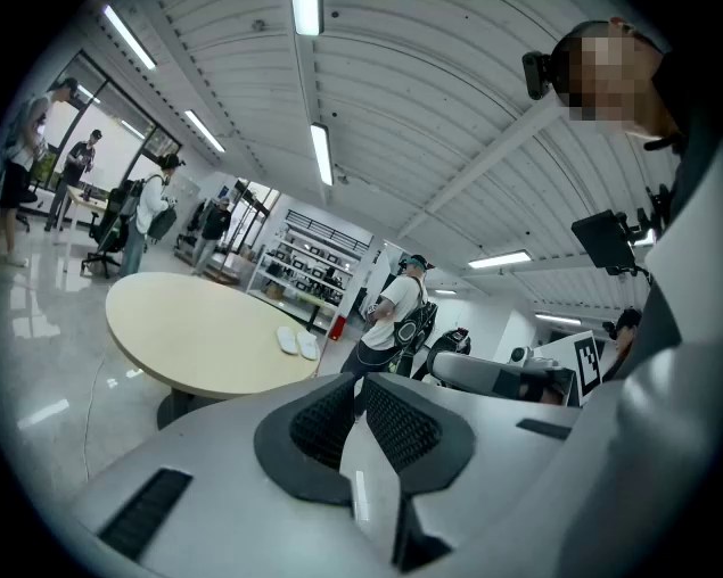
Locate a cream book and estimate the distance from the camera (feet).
not in this picture
